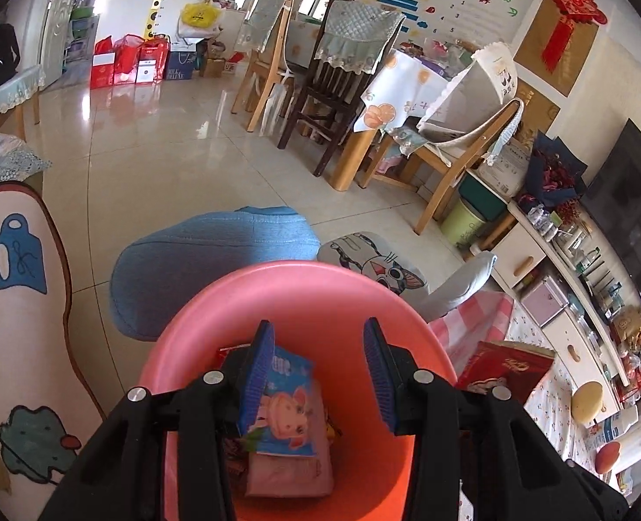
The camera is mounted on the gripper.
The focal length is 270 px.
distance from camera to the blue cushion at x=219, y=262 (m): 0.24
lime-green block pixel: No lime-green block visible
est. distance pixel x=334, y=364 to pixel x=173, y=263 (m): 0.18
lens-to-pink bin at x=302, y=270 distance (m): 0.20
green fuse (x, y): Not found
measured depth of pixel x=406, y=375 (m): 0.08
